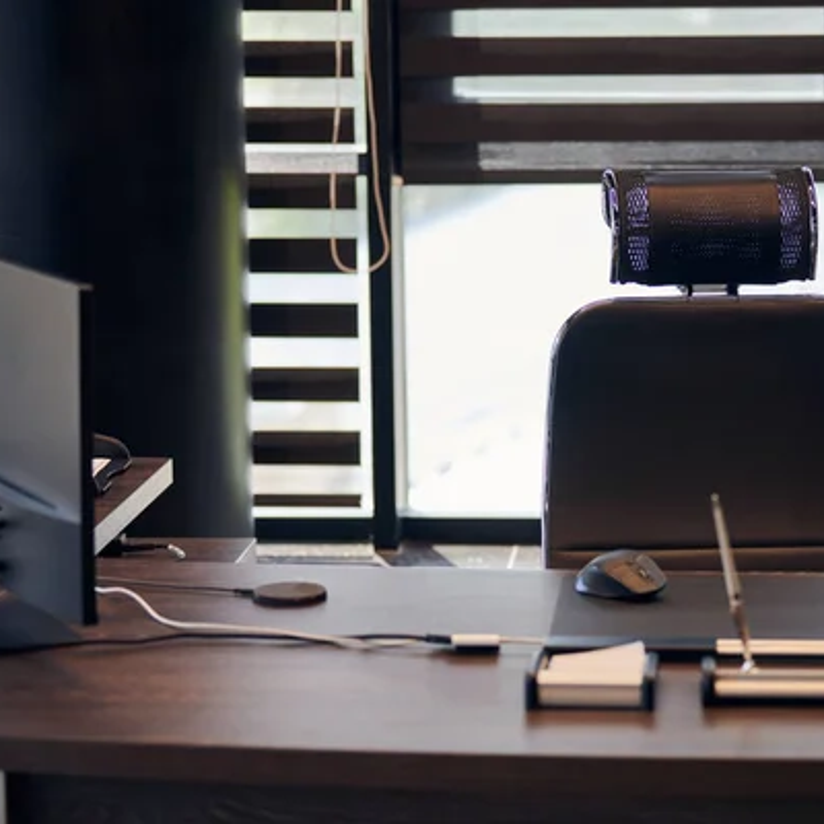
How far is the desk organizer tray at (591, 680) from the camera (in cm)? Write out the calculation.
Edge pixels: (527, 674), (656, 675)
Real span across the line of sight ≈ 12.1 cm
Span in pixels = √((656 - 527)² + (675 - 674)²) = 129 px
Focal length ≈ 3000 px
Depth = focal length × real span / span in pixels = 3000 × 12.1 / 129 = 281.4 cm
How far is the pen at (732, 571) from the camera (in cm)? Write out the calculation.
Edge pixels: (715, 493), (749, 671)
Real span across the line of sight ≈ 17.3 cm
Span in pixels = √((749 - 715)² + (671 - 493)²) = 181 px
Depth = focal length × real span / span in pixels = 3000 × 17.3 / 181 = 286.7 cm
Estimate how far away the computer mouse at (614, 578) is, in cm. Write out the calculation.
Edge pixels: (575, 579), (666, 578)
Real span across the line of sight ≈ 9.7 cm
Span in pixels = √((666 - 575)² + (579 - 578)²) = 91 px
Depth = focal length × real span / span in pixels = 3000 × 9.7 / 91 = 319.8 cm
